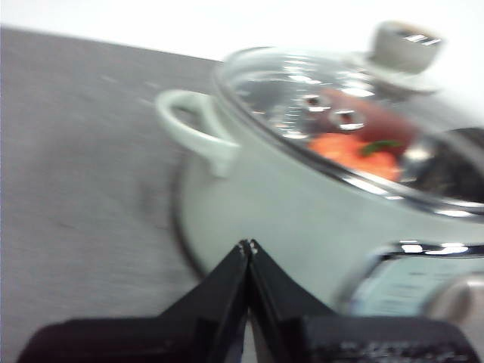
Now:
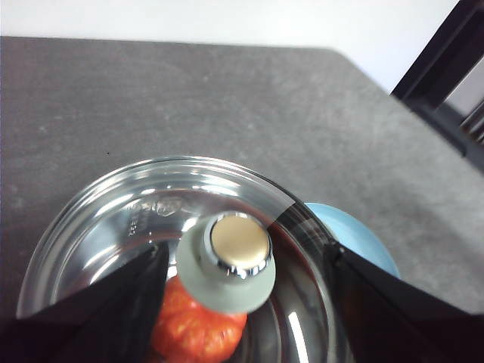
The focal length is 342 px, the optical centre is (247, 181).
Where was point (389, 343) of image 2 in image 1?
on the gripper
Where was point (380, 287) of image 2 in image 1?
on the gripper
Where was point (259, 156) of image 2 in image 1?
hidden
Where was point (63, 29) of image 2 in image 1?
[218, 49]
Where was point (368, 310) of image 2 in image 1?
on the gripper
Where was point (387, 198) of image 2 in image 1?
out of view
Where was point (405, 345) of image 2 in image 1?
on the gripper
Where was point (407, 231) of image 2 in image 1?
out of view
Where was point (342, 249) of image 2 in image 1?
on the gripper
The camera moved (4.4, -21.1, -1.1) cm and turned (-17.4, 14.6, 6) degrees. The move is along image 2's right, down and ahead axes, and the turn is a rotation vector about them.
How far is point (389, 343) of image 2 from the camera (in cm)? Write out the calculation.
Same point in image 1: it moves with the camera, so can't triangulate
Estimated depth ≈ 8.7 cm
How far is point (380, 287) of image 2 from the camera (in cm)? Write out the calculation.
Same point in image 1: it moves with the camera, so can't triangulate
Estimated depth ≈ 9.2 cm
